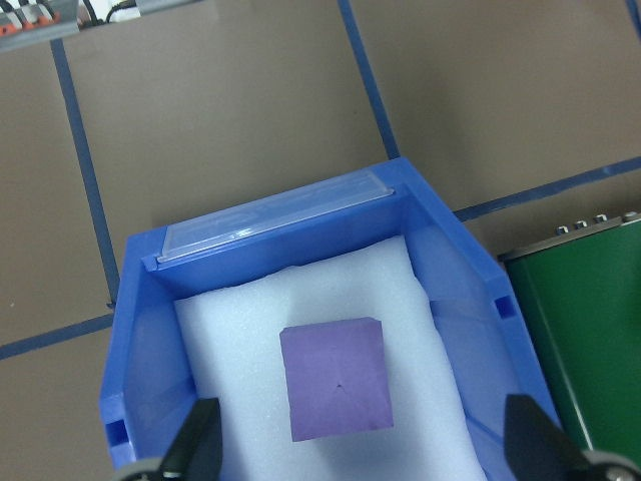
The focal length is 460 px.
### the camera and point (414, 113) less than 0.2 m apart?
No.

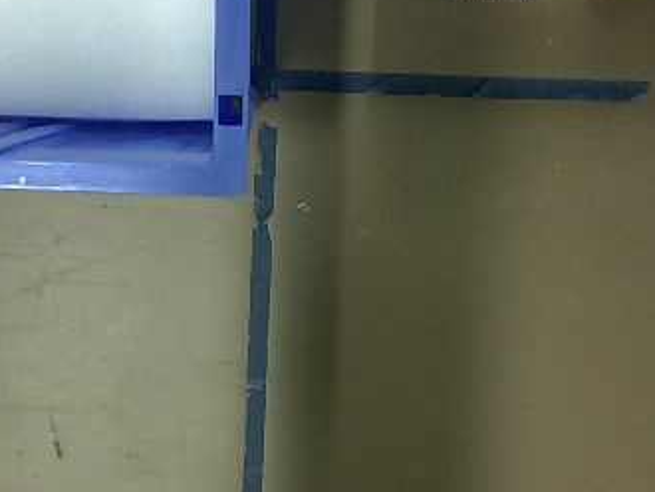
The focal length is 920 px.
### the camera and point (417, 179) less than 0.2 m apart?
No.

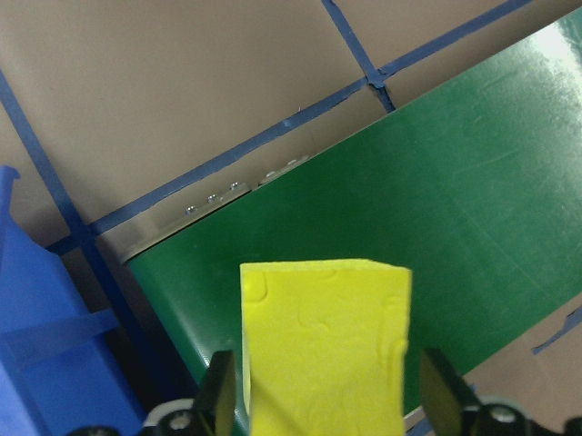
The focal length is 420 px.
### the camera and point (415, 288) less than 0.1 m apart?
No.

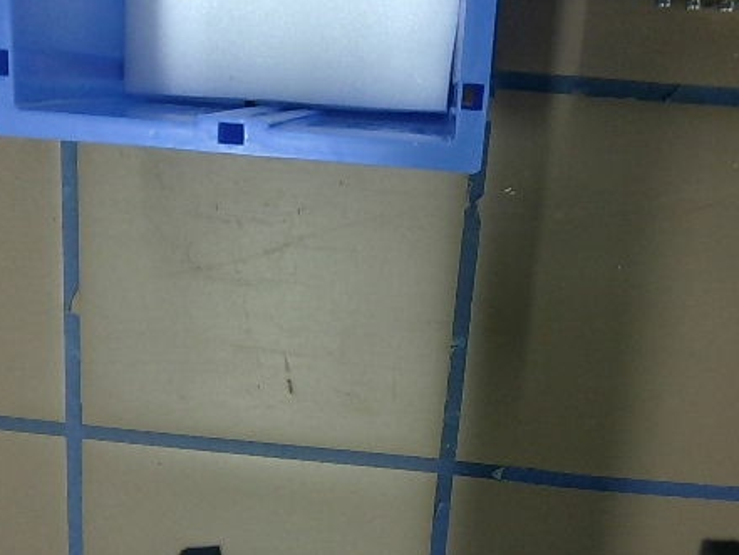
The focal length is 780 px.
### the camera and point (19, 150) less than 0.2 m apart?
No.

